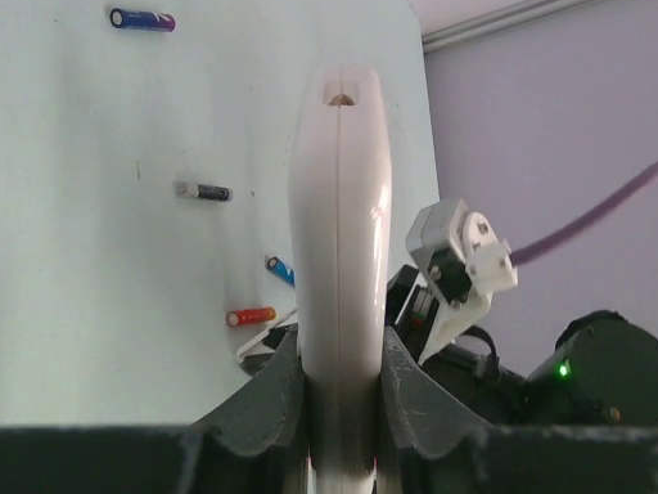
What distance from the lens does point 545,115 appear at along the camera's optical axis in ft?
2.797

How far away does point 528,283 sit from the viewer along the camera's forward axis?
82.8 centimetres

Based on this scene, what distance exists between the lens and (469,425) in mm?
79

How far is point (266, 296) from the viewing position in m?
0.371

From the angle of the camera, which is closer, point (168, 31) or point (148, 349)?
point (148, 349)

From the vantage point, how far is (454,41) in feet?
3.087

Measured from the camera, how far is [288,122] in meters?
0.439

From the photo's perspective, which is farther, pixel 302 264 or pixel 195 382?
pixel 195 382

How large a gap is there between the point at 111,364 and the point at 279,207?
0.193 m

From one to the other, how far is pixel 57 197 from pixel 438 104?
826 millimetres

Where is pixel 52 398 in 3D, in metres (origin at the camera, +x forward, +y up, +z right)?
(0.221, -0.066, -0.121)

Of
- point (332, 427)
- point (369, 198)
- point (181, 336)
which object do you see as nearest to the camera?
point (369, 198)

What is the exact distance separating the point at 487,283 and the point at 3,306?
20.8 cm

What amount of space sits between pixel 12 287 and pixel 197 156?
14.5 cm

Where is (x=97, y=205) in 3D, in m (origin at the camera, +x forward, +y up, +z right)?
(0.257, 0.021, -0.116)

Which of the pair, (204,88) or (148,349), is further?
(204,88)

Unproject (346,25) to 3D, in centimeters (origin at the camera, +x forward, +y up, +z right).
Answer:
(58.4, 25.5, 2.1)

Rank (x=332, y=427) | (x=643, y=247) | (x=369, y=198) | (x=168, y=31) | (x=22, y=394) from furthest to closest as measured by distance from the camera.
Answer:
(x=643, y=247) > (x=168, y=31) > (x=22, y=394) > (x=332, y=427) > (x=369, y=198)

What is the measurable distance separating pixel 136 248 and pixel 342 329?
20.7cm

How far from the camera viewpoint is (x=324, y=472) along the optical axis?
121mm

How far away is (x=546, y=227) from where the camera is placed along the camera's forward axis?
827 millimetres

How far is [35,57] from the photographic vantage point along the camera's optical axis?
0.240 meters
